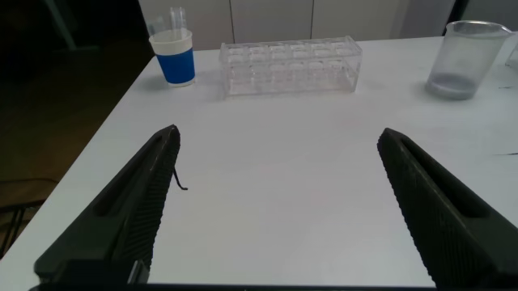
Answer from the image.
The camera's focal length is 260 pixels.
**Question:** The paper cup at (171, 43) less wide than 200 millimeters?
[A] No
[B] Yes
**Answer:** B

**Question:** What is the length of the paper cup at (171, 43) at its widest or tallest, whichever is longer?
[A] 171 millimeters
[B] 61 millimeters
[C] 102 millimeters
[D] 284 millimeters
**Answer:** C

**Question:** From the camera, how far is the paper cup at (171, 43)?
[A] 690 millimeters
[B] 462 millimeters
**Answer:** B

